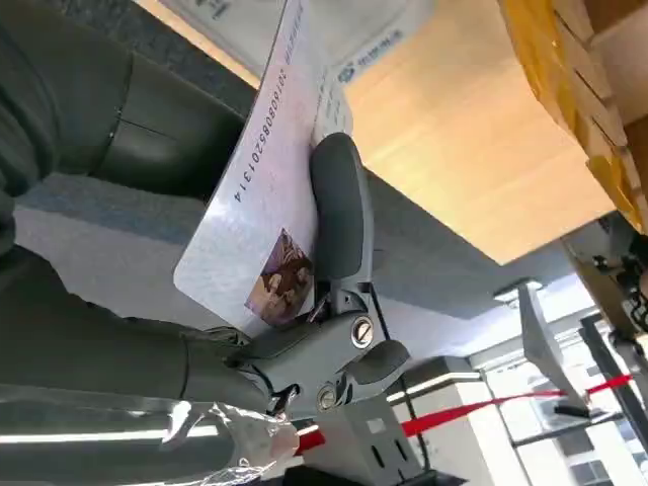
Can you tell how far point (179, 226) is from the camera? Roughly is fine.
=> 1536 millimetres
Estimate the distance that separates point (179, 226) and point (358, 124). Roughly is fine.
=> 1360 millimetres
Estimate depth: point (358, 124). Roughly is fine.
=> 285 millimetres
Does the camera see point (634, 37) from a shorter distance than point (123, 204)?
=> yes
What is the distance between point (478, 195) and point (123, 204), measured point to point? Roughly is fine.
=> 1217 millimetres
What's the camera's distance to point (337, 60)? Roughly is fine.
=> 201 millimetres
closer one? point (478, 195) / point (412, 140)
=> point (412, 140)
